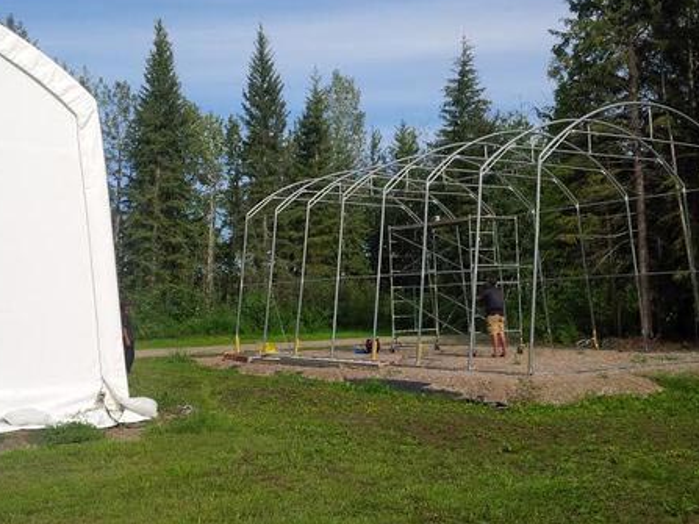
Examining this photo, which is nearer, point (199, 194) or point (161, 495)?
point (161, 495)

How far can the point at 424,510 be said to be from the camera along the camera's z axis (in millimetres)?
6345

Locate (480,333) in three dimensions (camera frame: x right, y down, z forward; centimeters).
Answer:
(383, 210, 2638)

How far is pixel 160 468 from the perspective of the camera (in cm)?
795

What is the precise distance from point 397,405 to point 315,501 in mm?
5703

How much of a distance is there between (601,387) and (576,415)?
163cm

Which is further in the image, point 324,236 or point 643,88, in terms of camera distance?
point 324,236

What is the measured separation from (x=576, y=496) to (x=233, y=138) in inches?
1773

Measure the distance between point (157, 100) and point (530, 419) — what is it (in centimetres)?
3630

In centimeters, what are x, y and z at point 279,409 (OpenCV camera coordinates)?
(-96, 200, 1228)

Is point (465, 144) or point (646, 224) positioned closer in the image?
point (465, 144)

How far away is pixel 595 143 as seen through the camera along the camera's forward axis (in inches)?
944

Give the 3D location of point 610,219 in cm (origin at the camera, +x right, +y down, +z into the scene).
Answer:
(721, -117, 2490)

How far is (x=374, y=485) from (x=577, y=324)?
18.5 metres

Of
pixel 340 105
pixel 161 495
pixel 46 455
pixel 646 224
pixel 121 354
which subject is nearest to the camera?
pixel 161 495

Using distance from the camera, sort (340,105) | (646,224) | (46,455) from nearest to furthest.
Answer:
(46,455), (646,224), (340,105)

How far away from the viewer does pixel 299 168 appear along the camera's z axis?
44.3m

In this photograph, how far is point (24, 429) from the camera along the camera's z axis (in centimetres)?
1021

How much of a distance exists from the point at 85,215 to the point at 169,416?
2.74 meters

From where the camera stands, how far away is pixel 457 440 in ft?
30.9

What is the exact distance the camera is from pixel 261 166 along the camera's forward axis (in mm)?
45277

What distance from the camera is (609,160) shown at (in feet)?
78.7

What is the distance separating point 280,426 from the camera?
10525 millimetres
